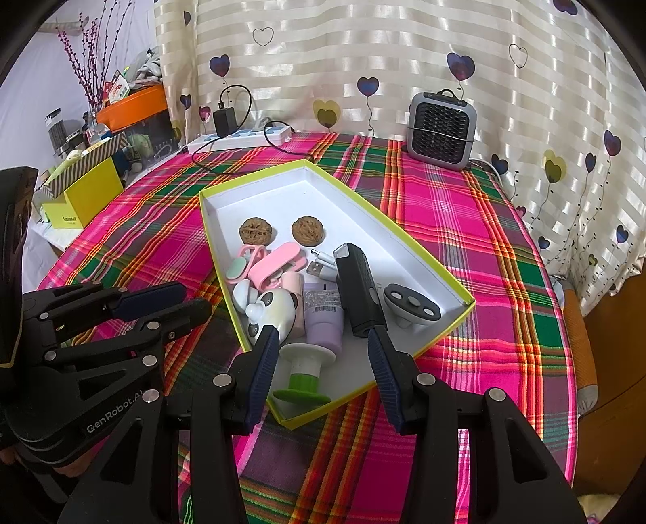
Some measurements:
Q1. Estimate the camera's range to the spot at pixel column 422, row 80.
1: 378.1 cm
2: 172.7 cm
3: 78.8 cm
4: 36.0 cm
A1. 4

Q2. What depth does the camera see the spot at pixel column 518, row 173 at?
1: 77.6 cm
2: 38.8 cm
A2. 2

Q3. I'd like to know which is nearer the camera: the spot at pixel column 483, row 326 or the spot at pixel column 439, row 90.
1: the spot at pixel column 483, row 326
2: the spot at pixel column 439, row 90
A3. 1

Q4. how far is the spot at pixel column 518, row 173 from the spot at pixel column 483, row 326 in real life
1: 24.2 cm
2: 45.1 cm
A4. 2

Q5. Please report the distance between the lens and the spot at pixel column 483, row 137.
1: 39.2 cm
2: 4.4 cm
3: 18.9 cm
4: 9.1 cm
A5. 1

Q6. How far from the camera would you say the spot at pixel column 477, row 167 is?
1: 41.0 cm
2: 18.9 cm
3: 8.7 cm
A6. 1

Q7. How much distance separates the camera from the spot at pixel column 437, row 346?
1: 8.0 cm
2: 16.5 cm
A7. 2

